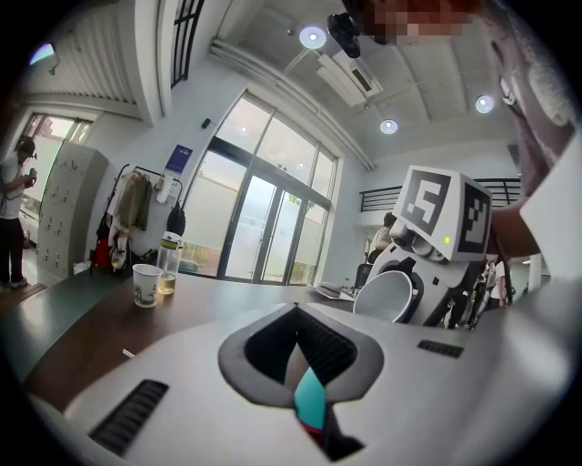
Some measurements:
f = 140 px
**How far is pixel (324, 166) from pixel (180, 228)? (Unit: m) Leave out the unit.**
3.89

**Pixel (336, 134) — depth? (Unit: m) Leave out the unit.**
3.34

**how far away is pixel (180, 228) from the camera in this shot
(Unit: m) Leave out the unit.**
1.52

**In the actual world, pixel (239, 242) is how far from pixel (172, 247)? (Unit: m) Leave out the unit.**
2.36

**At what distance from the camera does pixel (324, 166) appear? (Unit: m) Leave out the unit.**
3.83

